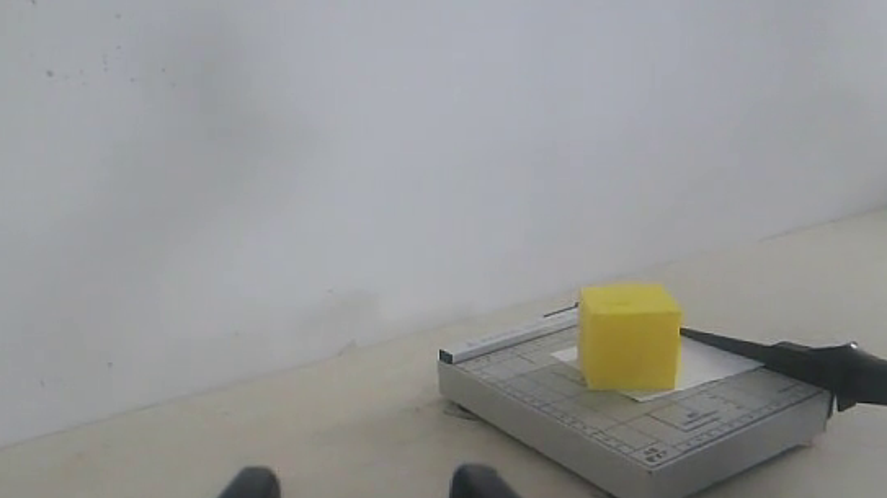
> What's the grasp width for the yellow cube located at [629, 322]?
6.7 cm.
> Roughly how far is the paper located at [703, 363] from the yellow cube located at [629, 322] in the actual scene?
9.3 cm.
